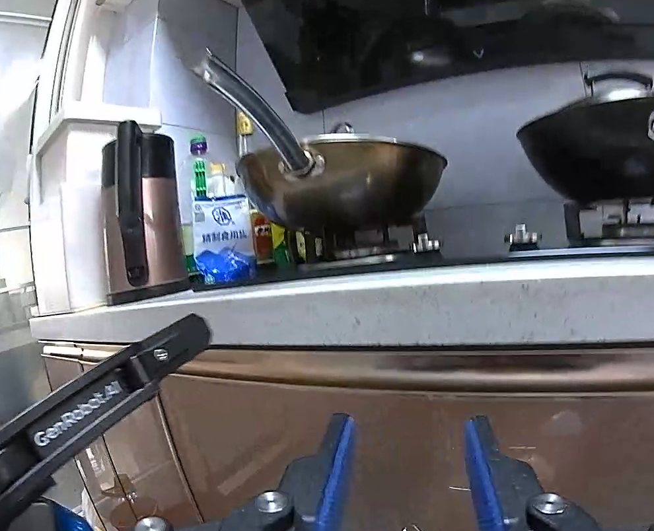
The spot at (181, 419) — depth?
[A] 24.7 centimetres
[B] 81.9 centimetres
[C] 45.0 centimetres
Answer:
C
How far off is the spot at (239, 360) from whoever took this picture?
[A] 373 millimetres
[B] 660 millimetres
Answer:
A
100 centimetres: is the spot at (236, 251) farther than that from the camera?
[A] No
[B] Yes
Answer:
A
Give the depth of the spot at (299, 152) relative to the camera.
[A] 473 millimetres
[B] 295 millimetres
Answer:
A
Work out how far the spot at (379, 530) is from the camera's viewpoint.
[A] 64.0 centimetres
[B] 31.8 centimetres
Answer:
B
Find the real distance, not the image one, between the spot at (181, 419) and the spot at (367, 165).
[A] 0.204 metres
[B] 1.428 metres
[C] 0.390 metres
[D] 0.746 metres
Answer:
C
